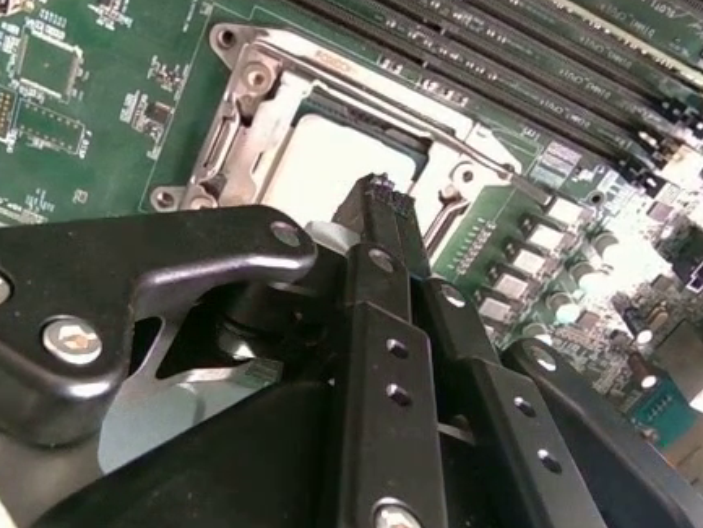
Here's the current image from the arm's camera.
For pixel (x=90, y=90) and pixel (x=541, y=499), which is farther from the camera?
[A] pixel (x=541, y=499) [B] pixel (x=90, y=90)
B
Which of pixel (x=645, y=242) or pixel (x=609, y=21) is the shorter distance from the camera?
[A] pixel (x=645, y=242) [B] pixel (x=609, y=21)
B
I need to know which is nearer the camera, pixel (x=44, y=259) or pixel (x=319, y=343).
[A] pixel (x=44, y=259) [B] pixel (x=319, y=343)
A
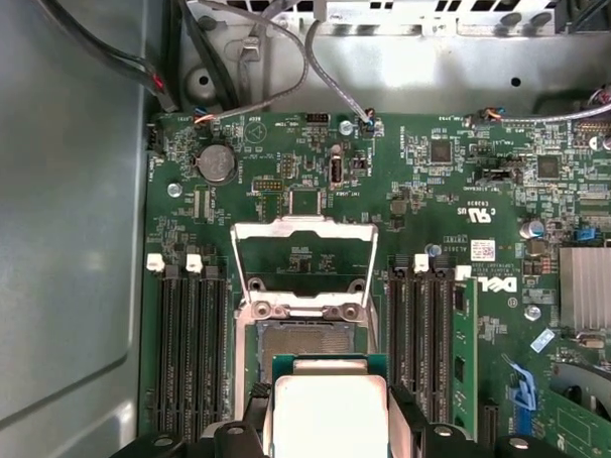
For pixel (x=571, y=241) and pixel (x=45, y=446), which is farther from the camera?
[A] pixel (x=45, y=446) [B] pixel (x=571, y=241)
B
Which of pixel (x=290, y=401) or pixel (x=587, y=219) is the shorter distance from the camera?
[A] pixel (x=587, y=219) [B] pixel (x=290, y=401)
B
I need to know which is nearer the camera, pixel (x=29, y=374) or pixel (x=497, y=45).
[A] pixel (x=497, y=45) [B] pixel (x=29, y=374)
B
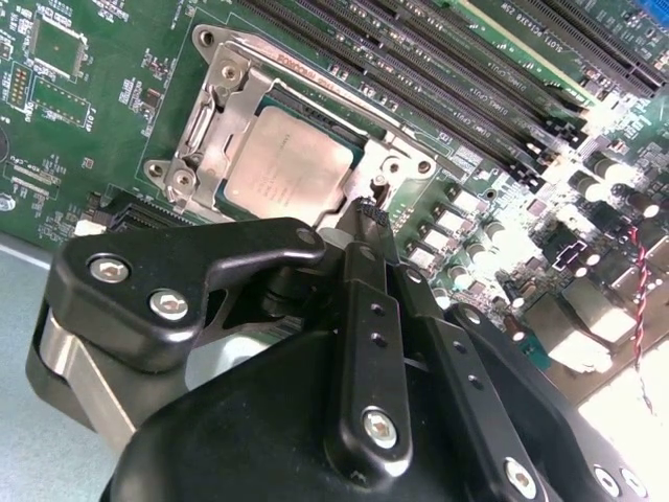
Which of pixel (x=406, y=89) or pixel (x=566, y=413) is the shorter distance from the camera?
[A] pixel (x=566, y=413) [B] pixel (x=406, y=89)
A
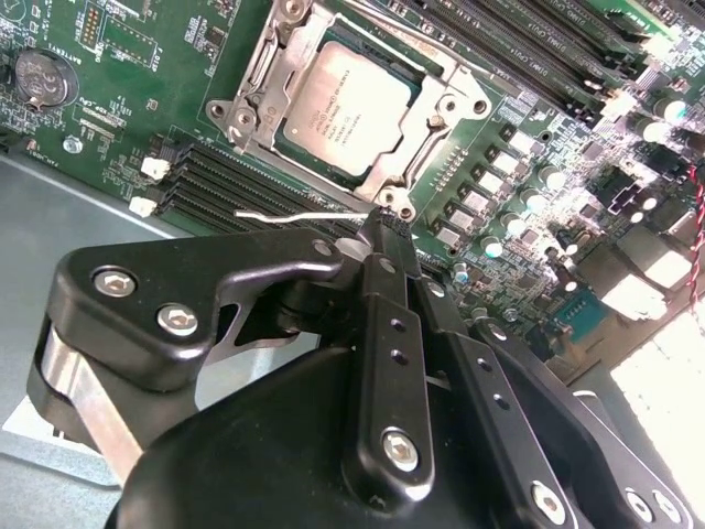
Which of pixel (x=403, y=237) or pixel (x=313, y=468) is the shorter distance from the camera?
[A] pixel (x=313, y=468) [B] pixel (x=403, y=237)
A
